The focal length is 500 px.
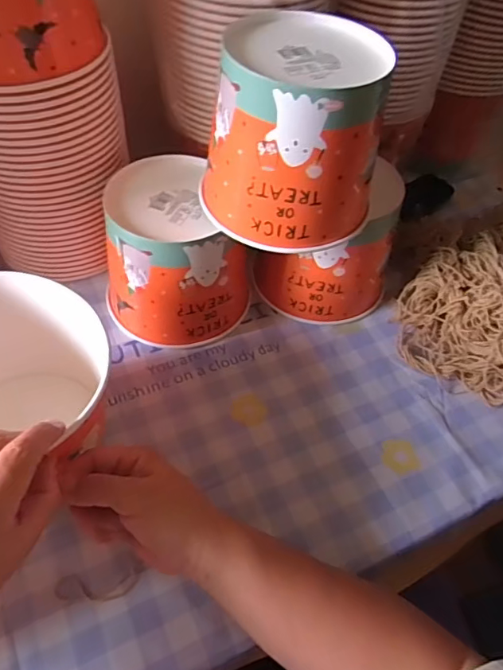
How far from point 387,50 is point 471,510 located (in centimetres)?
39.4

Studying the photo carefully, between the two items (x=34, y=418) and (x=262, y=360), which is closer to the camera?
(x=34, y=418)

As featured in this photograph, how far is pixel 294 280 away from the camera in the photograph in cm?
53.6

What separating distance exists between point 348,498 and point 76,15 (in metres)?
0.471

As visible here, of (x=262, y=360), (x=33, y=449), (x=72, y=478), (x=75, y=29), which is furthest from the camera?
(x=262, y=360)

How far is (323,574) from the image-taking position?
356mm

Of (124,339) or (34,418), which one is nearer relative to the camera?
(34,418)

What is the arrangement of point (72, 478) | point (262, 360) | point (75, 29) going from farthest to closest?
point (262, 360) > point (75, 29) > point (72, 478)

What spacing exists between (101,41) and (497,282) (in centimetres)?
46.1

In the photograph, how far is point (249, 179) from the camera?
401 millimetres

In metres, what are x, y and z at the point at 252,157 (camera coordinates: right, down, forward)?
(0.001, -0.137, 0.386)

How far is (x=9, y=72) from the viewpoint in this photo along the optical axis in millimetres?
400

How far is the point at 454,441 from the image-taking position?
492 mm

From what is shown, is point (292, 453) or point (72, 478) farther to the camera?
point (292, 453)

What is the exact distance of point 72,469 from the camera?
0.347m

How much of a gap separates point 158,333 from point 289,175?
0.224 m

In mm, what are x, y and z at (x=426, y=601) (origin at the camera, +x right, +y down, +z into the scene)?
(210, 320, 600)

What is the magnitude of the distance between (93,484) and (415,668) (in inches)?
9.64

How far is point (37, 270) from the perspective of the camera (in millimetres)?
571

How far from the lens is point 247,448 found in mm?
471

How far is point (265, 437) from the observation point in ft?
1.573

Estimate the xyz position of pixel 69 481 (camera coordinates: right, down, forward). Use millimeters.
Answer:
(-123, 99, 337)

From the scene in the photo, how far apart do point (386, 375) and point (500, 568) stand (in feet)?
1.212
